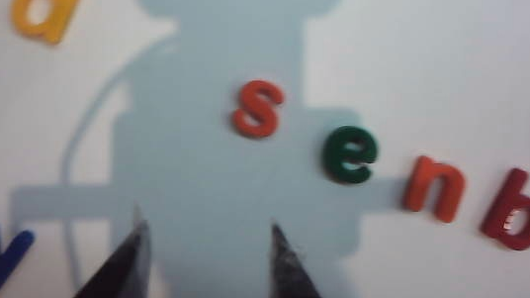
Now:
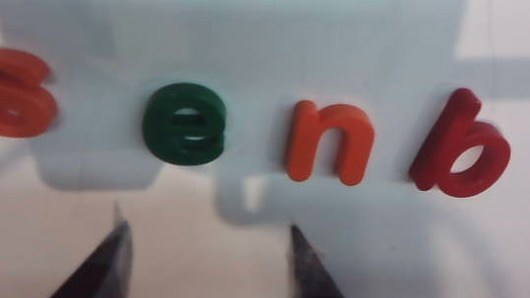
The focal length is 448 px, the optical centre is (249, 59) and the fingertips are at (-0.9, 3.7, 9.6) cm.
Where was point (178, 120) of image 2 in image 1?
[346, 151]
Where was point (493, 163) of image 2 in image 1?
out of view
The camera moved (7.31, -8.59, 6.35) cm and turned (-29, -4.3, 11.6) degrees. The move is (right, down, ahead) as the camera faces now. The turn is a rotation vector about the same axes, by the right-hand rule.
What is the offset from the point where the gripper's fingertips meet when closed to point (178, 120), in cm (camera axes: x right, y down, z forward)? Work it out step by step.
Match in image 1: (346, 151)
Lens distortion: small
Without the rotation = (346, 151) rotated by (29, 4.3, -11.6) degrees = (380, -107)
Parallax in y = -107 - 120 = -227 px
Pixels from centre = -107 - 59 = -166 px
Depth = (focal length * move down - pixels from centre * move ahead) / parallax = (448 * (-8.59) - (-166) * 6.35) / (-227) = (-3848.32 - (-1054.1)) / (-227) = -2794.22 / (-227) = 12.3 cm
Right of the camera = (x - centre x) * depth / focal length = (178 - 249) * 12.3 / 448 = -1.9 cm
Down from the camera = (y - centre y) * depth / focal length = (120 - 59) * 12.3 / 448 = 1.7 cm
From the fingertips = (right, down, depth) - fingertips = (-1.9, 1.7, 12.3) - (-0.9, 3.7, 9.6) = (-1.0, -2.0, 2.7) cm
Would the fingertips close on that exact spot? no
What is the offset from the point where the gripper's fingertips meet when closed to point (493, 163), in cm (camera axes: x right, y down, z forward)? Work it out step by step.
Match in image 1: out of view, so can't triangulate
Depth by eye ≈ 13.0 cm
Right of the camera = (x - centre x) * depth / focal length = (493 - 249) * 13.0 / 448 = 7.1 cm
Down from the camera = (y - centre y) * depth / focal length = (163 - 59) * 13.0 / 448 = 3.0 cm
From the fingertips = (right, down, depth) - fingertips = (7.1, 3.0, 13.0) - (-0.9, 3.7, 9.6) = (8.0, -0.7, 3.4) cm
Would the fingertips close on that exact spot? no
